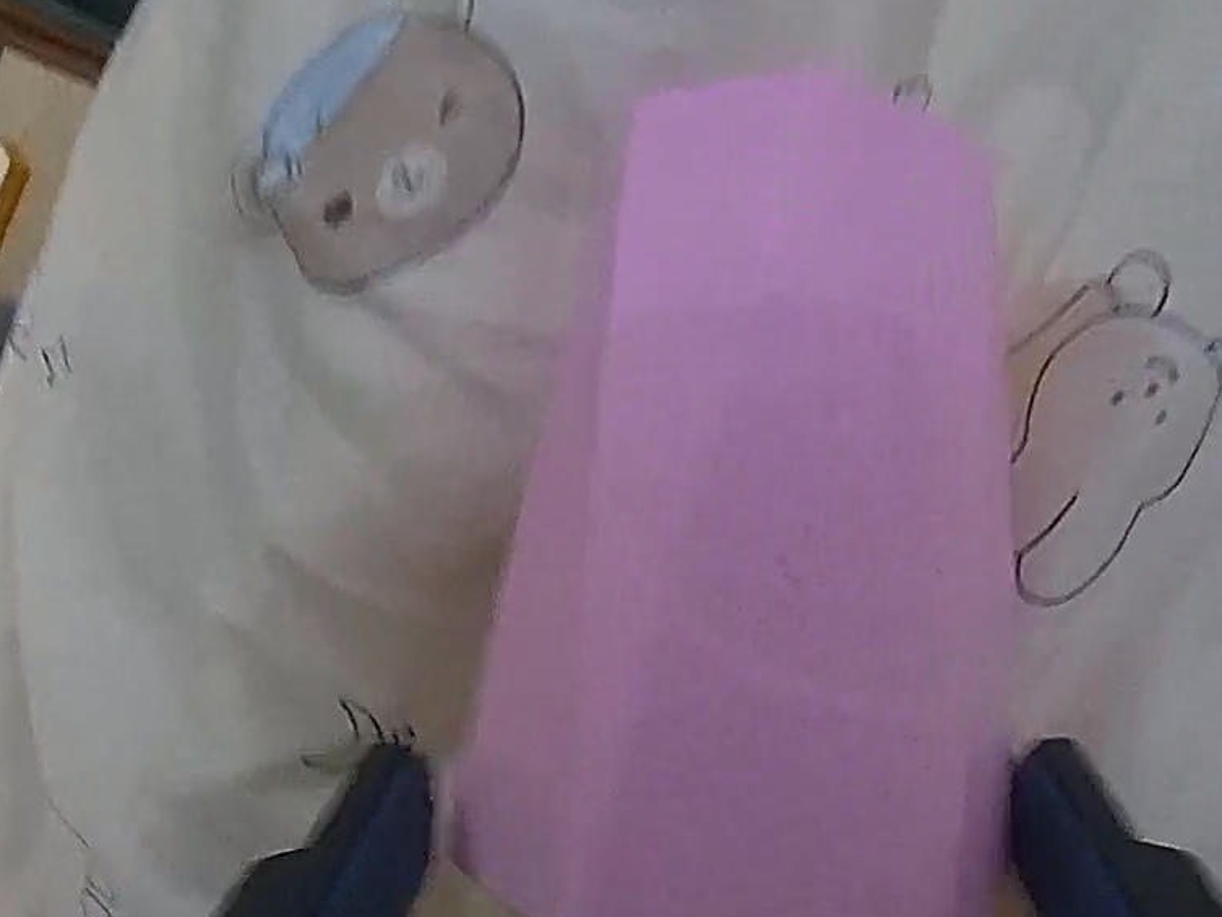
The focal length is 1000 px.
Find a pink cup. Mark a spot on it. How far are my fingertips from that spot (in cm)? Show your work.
Where the fingertips would meet: at (728, 775), depth ≈ 12.9 cm
Pink cup: at (747, 684), depth ≈ 9.6 cm
Ahead = object depth - fingertip depth = 9.6 - 12.9 = -3.3 cm
Right of the fingertips ≈ 0.2 cm
Down from the fingertips ≈ -1.9 cm
Total distance = sqrt(ahead^2 + right^2 + down^2) = sqrt((-3.3)^2 + 0.2^2 + (-1.9)^2) = 3.8 cm
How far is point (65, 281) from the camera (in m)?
0.17
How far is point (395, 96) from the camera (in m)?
0.14
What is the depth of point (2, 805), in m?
0.17
